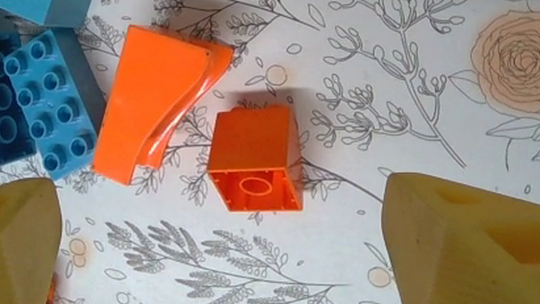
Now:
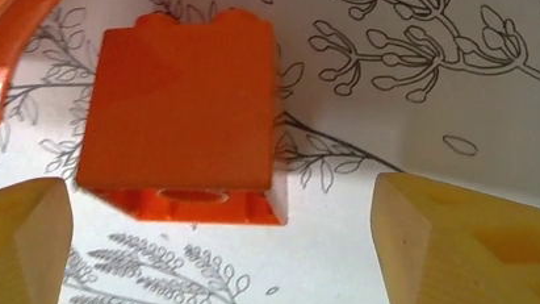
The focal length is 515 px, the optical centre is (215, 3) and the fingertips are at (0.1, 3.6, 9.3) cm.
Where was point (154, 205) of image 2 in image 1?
[238, 197]
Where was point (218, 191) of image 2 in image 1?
[269, 181]
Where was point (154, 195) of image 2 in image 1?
[238, 186]
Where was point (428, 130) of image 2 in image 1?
[370, 165]
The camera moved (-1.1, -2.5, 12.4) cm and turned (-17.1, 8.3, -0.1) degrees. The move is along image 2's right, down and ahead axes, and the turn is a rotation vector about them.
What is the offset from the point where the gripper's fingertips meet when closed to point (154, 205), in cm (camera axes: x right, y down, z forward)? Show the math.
Same point in image 1: (238, 197)
Lens distortion: small
Without the rotation = (238, 197) rotated by (17.1, -8.3, 0.1) degrees = (163, 35)
Shift in y = 35 − 205 = -170 px
Pixels from centre = 35 − 3 = 32 px
Depth = (focal length × move down − pixels from centre × move ahead) ÷ shift = (515 × (-2.5) − 32 × 12.4) ÷ (-170) = (-1287.5 − 396.8) ÷ (-170) = -1684.3 ÷ (-170) = 9.9 cm
Right of the camera = (x − centre x) × depth ÷ focal length = (154 − 215) × 9.9 ÷ 515 = -1.2 cm
Down from the camera = (y − centre y) × depth ÷ focal length = (205 − 3) × 9.9 ÷ 515 = 3.9 cm
Offset = (right, down, depth) − fingertips = (-1.2, 3.9, 9.9) − (0.1, 3.6, 9.3) = (-1.3, 0.3, 0.6) cm
Would the fingertips close on that exact spot? yes
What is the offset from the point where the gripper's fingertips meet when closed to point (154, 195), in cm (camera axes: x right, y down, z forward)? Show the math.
Same point in image 1: (238, 186)
Lens distortion: small
Without the rotation = (238, 186) rotated by (17.1, -8.3, 0.1) degrees = (163, 25)
Shift in y = 25 − 195 = -170 px
Pixels from centre = 25 − 3 = 22 px
Depth = (focal length × move down − pixels from centre × move ahead) ÷ shift = (515 × (-2.5) − 22 × 12.4) ÷ (-170) = (-1287.5 − 272.8) ÷ (-170) = -1560.3 ÷ (-170) = 9.2 cm
Right of the camera = (x − centre x) × depth ÷ focal length = (154 − 215) × 9.2 ÷ 515 = -1.1 cm
Down from the camera = (y − centre y) × depth ÷ focal length = (195 − 3) × 9.2 ÷ 515 = 3.4 cm
Offset = (right, down, depth) − fingertips = (-1.1, 3.4, 9.2) − (0.1, 3.6, 9.3) = (-1.2, -0.2, -0.1) cm
Would the fingertips close on that exact spot? yes
